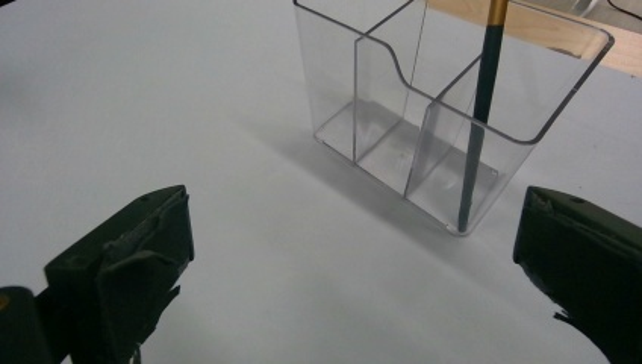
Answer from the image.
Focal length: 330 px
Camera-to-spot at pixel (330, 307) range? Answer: Roughly 17.8 centimetres.
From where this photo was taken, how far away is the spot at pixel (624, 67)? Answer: Roughly 29.0 centimetres.
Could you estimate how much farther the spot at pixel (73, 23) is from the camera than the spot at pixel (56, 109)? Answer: Roughly 7.7 centimetres.
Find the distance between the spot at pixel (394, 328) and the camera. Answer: Roughly 17.0 centimetres.
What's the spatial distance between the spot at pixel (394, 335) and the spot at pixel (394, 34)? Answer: Roughly 15.6 centimetres.
